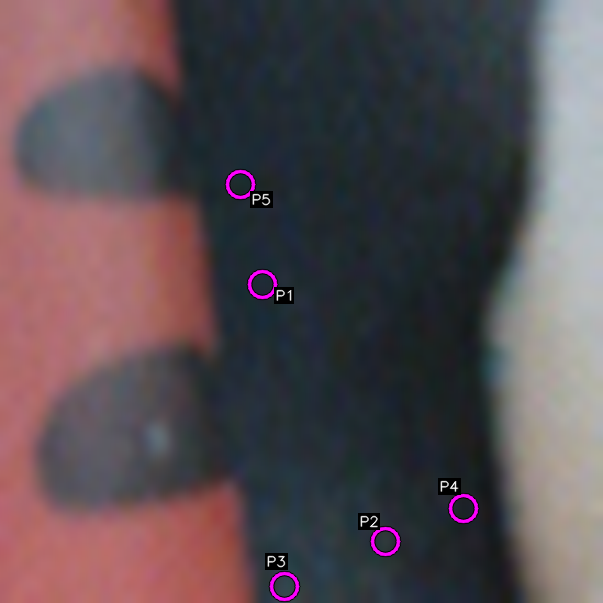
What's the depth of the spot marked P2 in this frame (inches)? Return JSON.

{"estimate_in": 3.0}

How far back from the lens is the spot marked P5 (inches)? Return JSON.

{"estimate_in": 3.3}

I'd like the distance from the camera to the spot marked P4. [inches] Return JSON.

{"estimate_in": 3.0}

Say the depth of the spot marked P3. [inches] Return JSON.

{"estimate_in": 3.0}

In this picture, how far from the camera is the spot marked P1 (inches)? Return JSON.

{"estimate_in": 3.2}

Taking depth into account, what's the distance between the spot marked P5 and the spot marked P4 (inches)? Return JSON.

{"estimate_in": 0.8}

